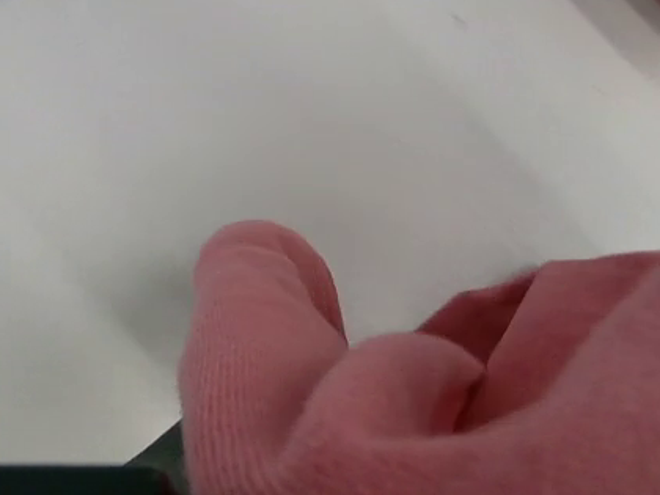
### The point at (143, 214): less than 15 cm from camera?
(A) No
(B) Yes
A

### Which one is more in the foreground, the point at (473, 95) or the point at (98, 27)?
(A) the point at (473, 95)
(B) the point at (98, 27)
B

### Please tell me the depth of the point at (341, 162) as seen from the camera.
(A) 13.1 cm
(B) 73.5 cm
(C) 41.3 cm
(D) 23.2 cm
C

